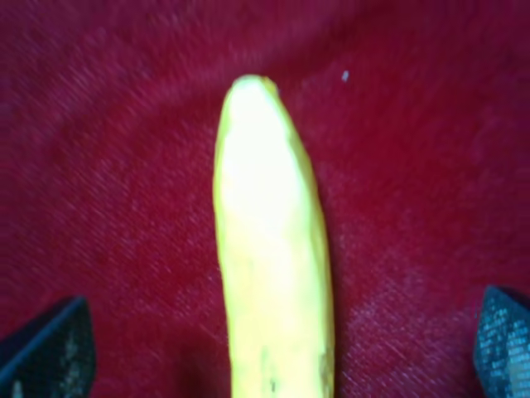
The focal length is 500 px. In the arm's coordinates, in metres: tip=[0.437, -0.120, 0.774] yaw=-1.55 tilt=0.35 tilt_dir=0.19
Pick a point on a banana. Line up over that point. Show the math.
Banana: at (271, 240)
Going straight down, the gripper lands at: (284, 306)
Offset right in the picture ≈ -0.004 m
Offset up in the picture ≈ 0.019 m
Picture right, in the arm's axes = (cos(yaw), sin(yaw)) = (cos(-1.55), sin(-1.55)) = (0.021, -1.000)
Picture up, in the arm's axes = (-sin(yaw), cos(yaw)) = (1.000, 0.021)
Move = offset right * picture right + offset up * picture up = -0.004 * (0.021, -1.000) + 0.019 * (1.000, 0.021) = (0.019, 0.004) m
Target = tip + move = (0.437, -0.120) + (0.019, 0.004) = (0.456, -0.116) m
Length of the move = sqrt(0.019^2 + 0.004^2) = 0.019 m
Lined up before moving (within 0.02 m)? 0.019 < 0.02, so yes
